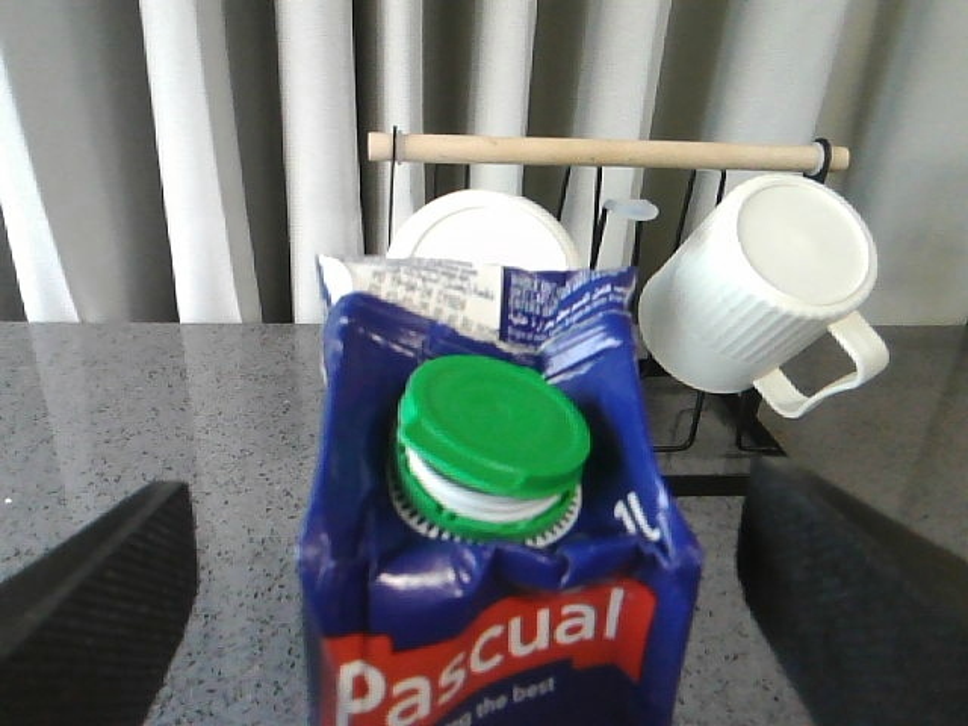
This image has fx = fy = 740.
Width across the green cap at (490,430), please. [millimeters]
approximately 29 millimeters
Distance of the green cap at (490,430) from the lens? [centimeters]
approximately 11.1 centimeters
